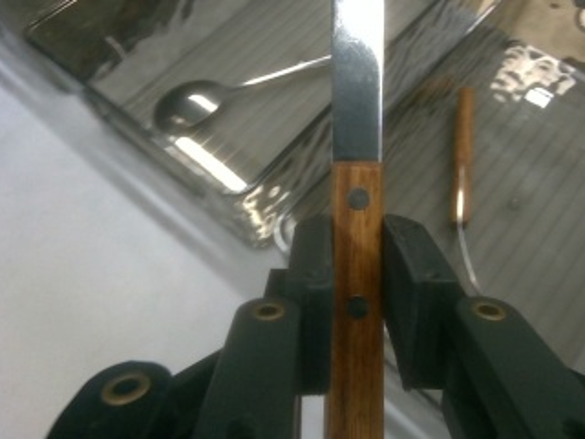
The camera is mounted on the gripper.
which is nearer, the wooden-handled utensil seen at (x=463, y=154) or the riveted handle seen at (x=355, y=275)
riveted handle

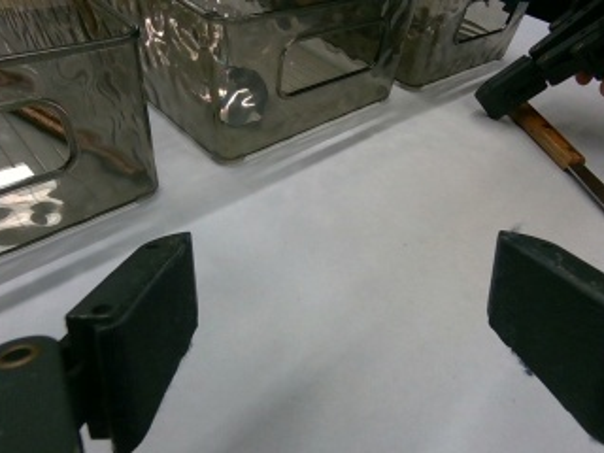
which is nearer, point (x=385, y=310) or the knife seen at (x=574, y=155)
point (x=385, y=310)

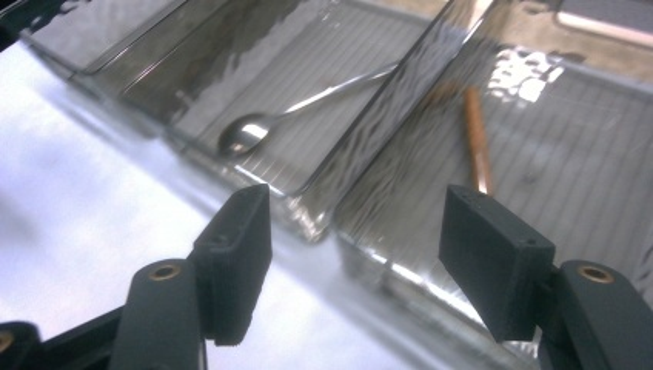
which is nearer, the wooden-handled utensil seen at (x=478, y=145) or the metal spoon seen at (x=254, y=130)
wooden-handled utensil

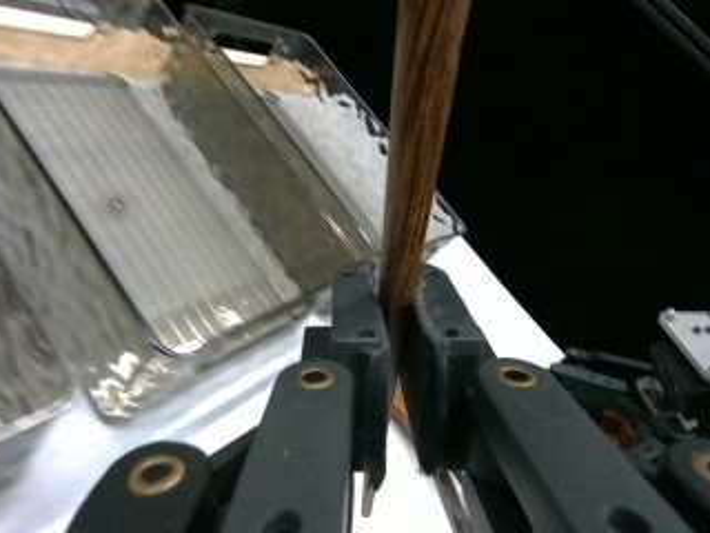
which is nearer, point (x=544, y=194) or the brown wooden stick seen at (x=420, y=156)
brown wooden stick seen at (x=420, y=156)

